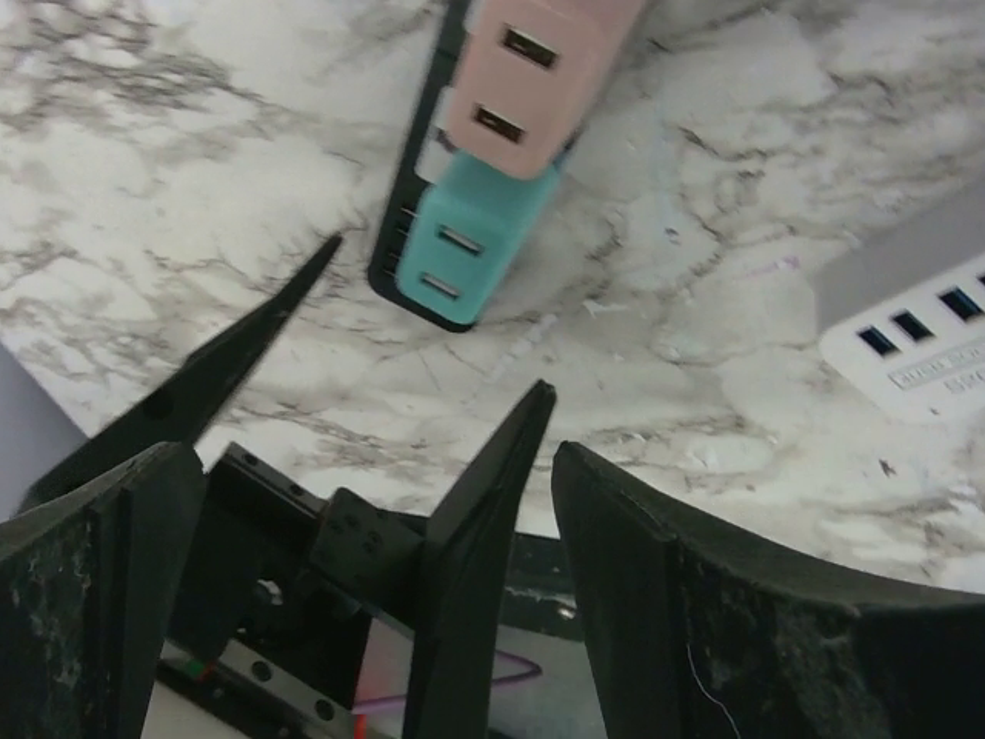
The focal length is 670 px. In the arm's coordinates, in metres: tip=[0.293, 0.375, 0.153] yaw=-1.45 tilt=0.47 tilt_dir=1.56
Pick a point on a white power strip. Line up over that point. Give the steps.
White power strip: at (927, 299)
Where the gripper would land: (469, 303)
Gap right in the image ≈ 0.113 m
Gap up in the image ≈ 0.003 m
Image right, in the arm's axes = (cos(yaw), sin(yaw)) = (cos(-1.45), sin(-1.45)) = (0.121, -0.993)
Image up, in the arm's axes = (-sin(yaw), cos(yaw)) = (0.993, 0.121)
Move = gap right · image right + gap up · image up = 0.113 · (0.121, -0.993) + 0.003 · (0.993, 0.121) = (0.017, -0.112) m
Target = tip + move = (0.293, 0.375) + (0.017, -0.112) = (0.310, 0.263) m
Distance to move = √(0.017² + (-0.112)²) = 0.113 m
Lined up already (within 0.02 m)? 0.113 ≥ 0.02, so no
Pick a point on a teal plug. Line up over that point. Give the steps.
Teal plug: at (479, 208)
Where the gripper would land: (469, 303)
Gap right in the image ≈ 0.001 m
Gap up in the image ≈ 0.030 m
Image right, in the arm's axes = (cos(yaw), sin(yaw)) = (cos(-1.45), sin(-1.45)) = (0.121, -0.993)
Image up, in the arm's axes = (-sin(yaw), cos(yaw)) = (0.993, 0.121)
Move = gap right · image right + gap up · image up = 0.001 · (0.121, -0.993) + 0.030 · (0.993, 0.121) = (0.030, 0.003) m
Target = tip + move = (0.293, 0.375) + (0.030, 0.003) = (0.323, 0.378) m
Distance to move = √(0.030² + 0.003²) = 0.030 m
Lined up already (within 0.02 m)? 0.030 ≥ 0.02, so no
